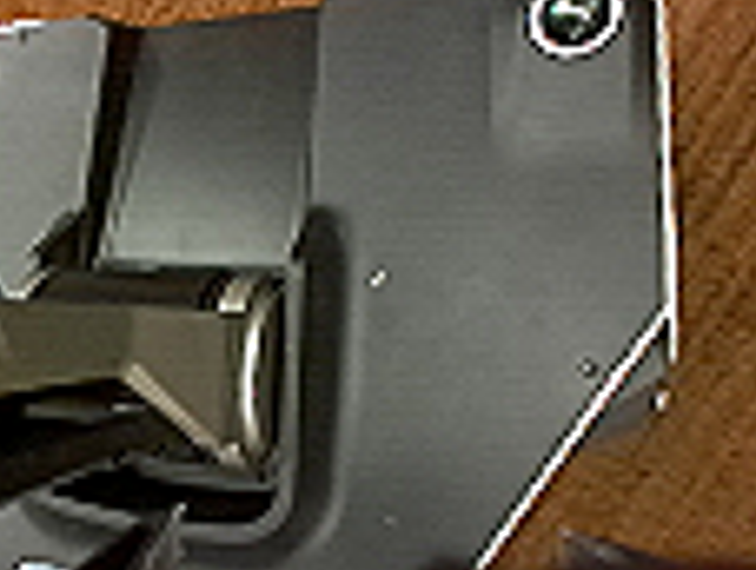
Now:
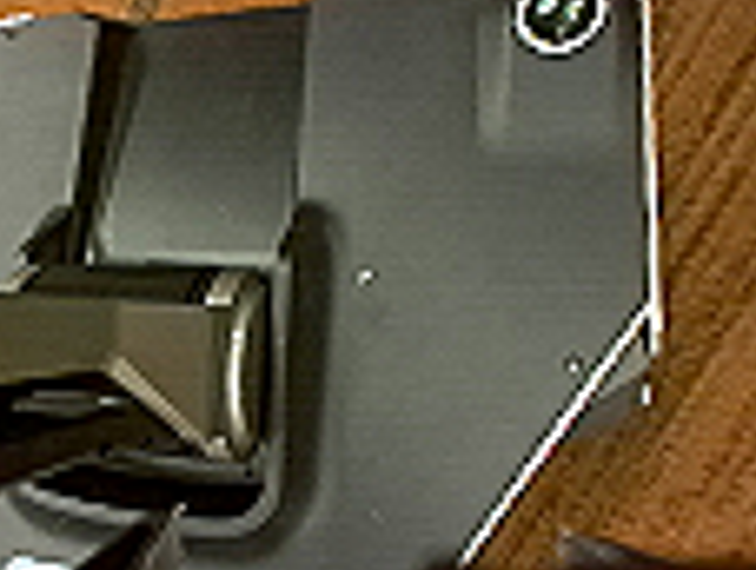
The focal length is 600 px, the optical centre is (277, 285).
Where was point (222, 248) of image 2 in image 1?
[234, 251]
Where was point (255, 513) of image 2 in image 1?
[268, 520]
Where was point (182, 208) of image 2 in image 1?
[194, 212]
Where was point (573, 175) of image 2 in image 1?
[588, 177]
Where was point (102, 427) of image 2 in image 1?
[117, 434]
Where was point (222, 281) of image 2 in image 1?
[235, 287]
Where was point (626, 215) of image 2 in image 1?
[642, 218]
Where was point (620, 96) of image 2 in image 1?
[635, 96]
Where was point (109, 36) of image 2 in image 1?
[121, 37]
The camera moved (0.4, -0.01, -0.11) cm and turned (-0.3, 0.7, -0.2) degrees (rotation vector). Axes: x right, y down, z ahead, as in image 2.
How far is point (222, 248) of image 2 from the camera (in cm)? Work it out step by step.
Same point in image 1: (234, 251)
Lens distortion: small
Corrected for the turn = (234, 251) rotated by (0.3, -0.7, 0.2) degrees = (227, 248)
Disparity in x = 227 - 222 = 5 px, too small to triangulate
Depth ≈ 46.7 cm
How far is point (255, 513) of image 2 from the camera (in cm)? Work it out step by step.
Same point in image 1: (268, 520)
Lens distortion: small
Corrected for the turn = (268, 520) rotated by (0.3, -0.7, 0.2) degrees = (260, 516)
Disparity in x = 260 - 255 = 5 px, too small to triangulate
Depth ≈ 39.0 cm
